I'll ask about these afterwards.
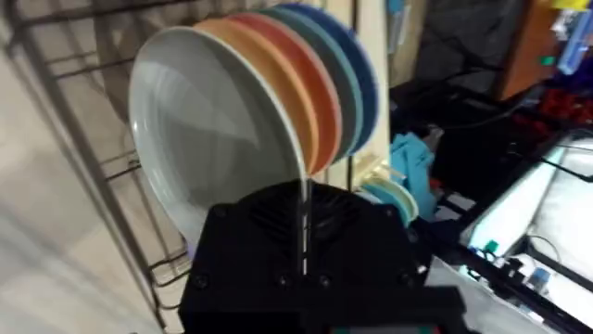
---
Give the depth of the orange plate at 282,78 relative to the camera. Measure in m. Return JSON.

{"value_m": 0.27}

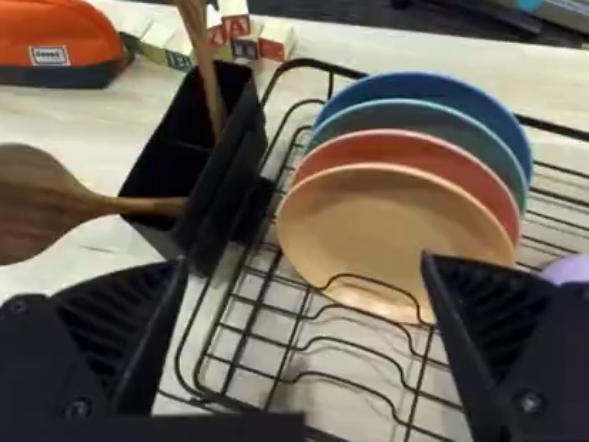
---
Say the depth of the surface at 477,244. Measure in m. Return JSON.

{"value_m": 0.37}

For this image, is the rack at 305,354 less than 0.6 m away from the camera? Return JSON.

{"value": true}

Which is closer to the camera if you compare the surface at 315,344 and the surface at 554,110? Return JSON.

{"value": "surface at 315,344"}

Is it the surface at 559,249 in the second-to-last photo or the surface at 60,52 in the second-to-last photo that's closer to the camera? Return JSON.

{"value": "surface at 60,52 in the second-to-last photo"}

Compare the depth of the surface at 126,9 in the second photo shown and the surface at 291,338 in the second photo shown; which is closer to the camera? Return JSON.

{"value": "surface at 291,338 in the second photo shown"}

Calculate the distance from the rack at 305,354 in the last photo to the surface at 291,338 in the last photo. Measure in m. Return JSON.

{"value_m": 0.02}

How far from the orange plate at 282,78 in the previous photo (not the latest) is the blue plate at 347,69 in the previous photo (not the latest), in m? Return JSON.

{"value_m": 0.06}

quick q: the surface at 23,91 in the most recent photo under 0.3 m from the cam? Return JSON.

{"value": false}

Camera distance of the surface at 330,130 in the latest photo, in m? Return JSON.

{"value_m": 0.38}

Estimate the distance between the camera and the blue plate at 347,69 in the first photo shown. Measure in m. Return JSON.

{"value_m": 0.29}

